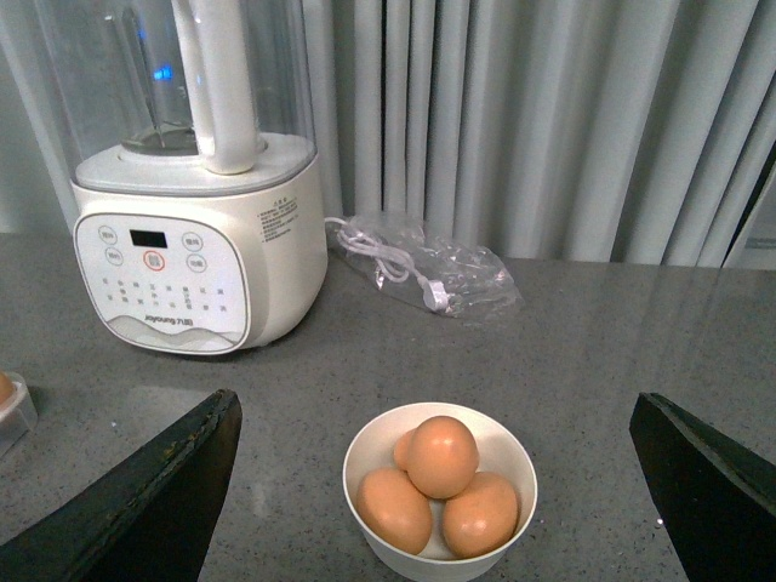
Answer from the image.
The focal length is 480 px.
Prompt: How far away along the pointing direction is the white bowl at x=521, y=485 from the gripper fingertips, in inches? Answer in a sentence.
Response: Projected onto the approach axis, the distance from the fingertips to the white bowl at x=521, y=485 comes to 5.0 inches.

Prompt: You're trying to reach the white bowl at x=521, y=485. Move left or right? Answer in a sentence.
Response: In this image, the white bowl at x=521, y=485 sits on the gripper's right.

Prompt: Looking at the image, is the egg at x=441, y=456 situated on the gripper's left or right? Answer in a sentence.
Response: The lateral correction needed for the egg at x=441, y=456 is to the right.

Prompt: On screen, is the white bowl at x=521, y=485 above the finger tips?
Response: No.

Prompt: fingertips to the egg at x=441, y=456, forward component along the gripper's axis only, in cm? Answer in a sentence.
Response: Counting only the direction the gripper points, the egg at x=441, y=456 is ahead of the jaw tips by 11.7 centimetres.

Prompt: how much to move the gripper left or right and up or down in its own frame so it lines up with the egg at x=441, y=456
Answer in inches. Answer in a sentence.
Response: The alignment correction needed for the egg at x=441, y=456 in the gripper's own frame is 0.9 inches right and 5.7 inches down.

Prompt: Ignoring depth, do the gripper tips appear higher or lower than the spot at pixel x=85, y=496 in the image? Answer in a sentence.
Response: The gripper tips are higher in the image.

